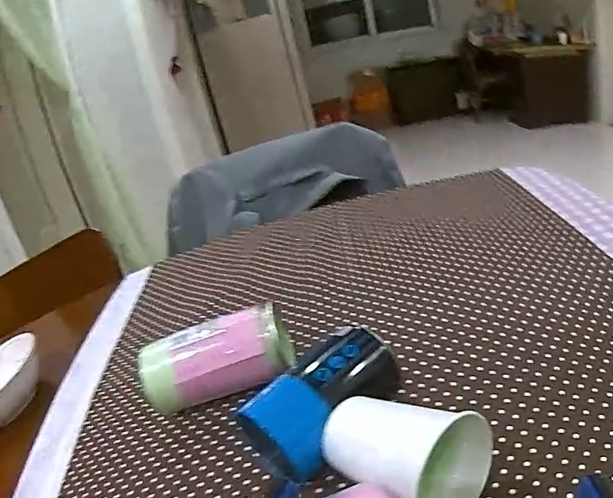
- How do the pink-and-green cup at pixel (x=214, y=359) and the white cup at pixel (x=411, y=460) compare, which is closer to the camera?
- the white cup
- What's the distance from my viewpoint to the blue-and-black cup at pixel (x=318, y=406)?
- 28.9 cm
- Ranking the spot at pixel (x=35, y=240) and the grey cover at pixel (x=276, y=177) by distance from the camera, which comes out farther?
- the spot at pixel (x=35, y=240)
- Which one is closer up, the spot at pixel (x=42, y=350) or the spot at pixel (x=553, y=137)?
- the spot at pixel (x=42, y=350)
